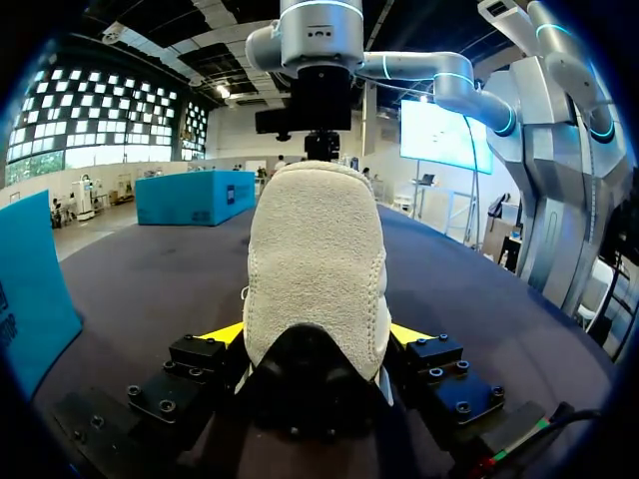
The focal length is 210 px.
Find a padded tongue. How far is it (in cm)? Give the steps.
Pixel: (316, 248)
Edge pixels: (249, 262), (385, 274)
Size in pixels = √((385 − 249)² + (274 − 262)²) = 137 px
True size ≈ 5.8 cm
Distance from the camera = focal length × true size / size in pixels = 210 × 5.8 / 137 = 8.9 cm
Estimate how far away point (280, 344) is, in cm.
6.9
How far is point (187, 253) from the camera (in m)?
0.30
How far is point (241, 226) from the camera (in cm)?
49.6
